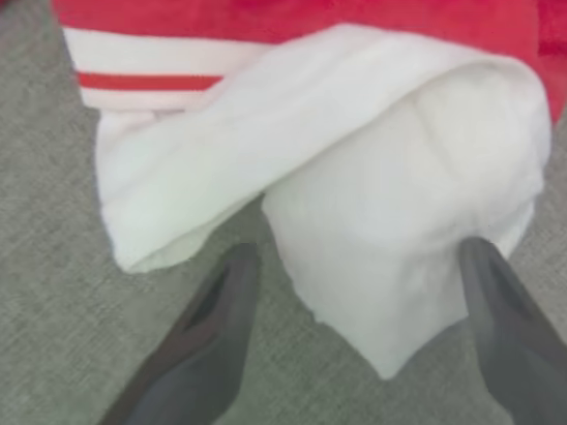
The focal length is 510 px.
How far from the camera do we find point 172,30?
0.122 m

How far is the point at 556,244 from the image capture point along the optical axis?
12.4 cm

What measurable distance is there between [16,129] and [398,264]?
109 mm

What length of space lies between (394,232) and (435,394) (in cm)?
5.1

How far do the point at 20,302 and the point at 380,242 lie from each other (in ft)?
0.306

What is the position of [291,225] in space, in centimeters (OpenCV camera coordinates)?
(0.2, 0.3, 10.6)

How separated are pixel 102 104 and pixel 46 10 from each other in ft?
0.156

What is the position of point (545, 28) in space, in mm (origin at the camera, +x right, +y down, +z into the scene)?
(64, -46, 116)

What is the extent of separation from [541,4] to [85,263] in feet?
0.426

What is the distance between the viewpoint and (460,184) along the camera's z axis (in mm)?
95

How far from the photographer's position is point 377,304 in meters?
0.102

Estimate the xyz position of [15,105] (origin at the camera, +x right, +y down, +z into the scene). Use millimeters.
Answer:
(-70, -28, 150)

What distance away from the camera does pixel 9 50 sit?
15.4 centimetres

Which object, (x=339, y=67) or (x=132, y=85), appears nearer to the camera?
(x=339, y=67)

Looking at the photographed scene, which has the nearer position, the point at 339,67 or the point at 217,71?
the point at 339,67

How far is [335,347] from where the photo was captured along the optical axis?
12.6 centimetres

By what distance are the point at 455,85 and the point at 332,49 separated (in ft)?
0.085

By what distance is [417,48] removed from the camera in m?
0.096

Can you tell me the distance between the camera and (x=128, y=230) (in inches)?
4.35

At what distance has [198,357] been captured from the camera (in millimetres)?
78

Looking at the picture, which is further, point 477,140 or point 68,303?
point 68,303
